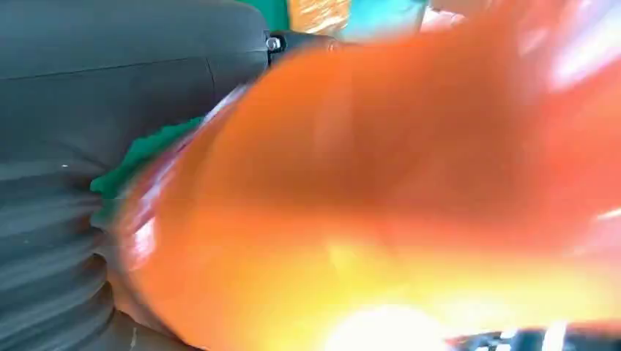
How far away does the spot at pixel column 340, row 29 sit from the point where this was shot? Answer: 43.2 centimeters
